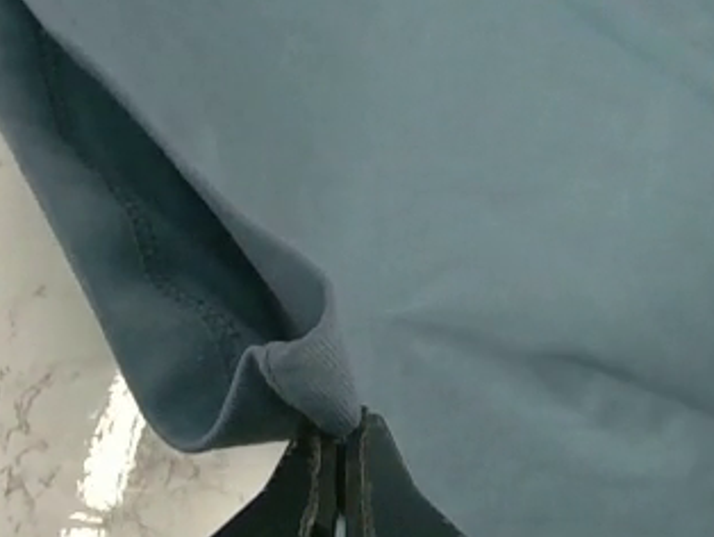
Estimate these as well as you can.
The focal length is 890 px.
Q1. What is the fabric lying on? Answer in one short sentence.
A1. The fabric is lying on a shiny, pale surface with marble-like veins.

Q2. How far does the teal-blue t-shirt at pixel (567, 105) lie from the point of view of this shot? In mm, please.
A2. About 369 mm

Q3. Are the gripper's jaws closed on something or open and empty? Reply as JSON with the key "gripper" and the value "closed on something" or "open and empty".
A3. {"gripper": "closed on something"}

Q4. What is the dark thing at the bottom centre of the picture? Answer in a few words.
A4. Gripper fingers

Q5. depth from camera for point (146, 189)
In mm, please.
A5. About 265 mm

